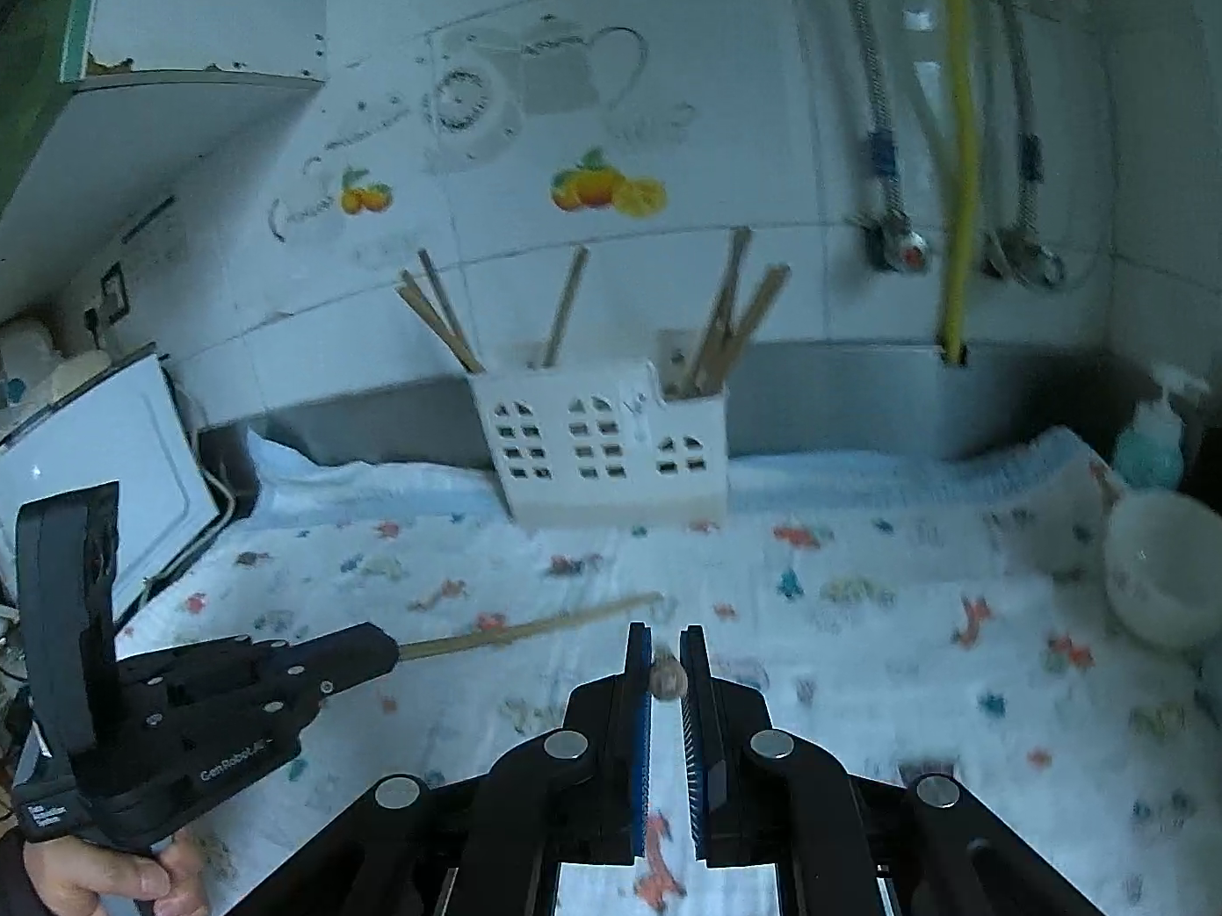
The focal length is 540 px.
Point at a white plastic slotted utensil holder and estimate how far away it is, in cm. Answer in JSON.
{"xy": [583, 444], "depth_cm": 40.6}
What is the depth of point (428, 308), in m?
0.35
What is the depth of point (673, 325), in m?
0.47
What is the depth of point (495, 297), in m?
0.47
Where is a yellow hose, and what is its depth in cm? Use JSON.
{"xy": [969, 187], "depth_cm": 34.3}
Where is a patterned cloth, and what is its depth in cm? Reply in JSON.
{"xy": [915, 615], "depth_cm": 31.5}
